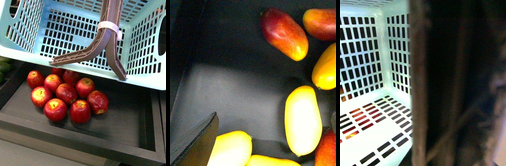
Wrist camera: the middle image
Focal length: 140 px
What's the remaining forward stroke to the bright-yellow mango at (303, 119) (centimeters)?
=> 9.0 cm.
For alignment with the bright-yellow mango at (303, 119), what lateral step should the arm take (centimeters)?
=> Just about 6.1 cm to the right.
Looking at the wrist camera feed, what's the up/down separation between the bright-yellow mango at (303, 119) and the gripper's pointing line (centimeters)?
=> 9.2 cm down in the wrist view.
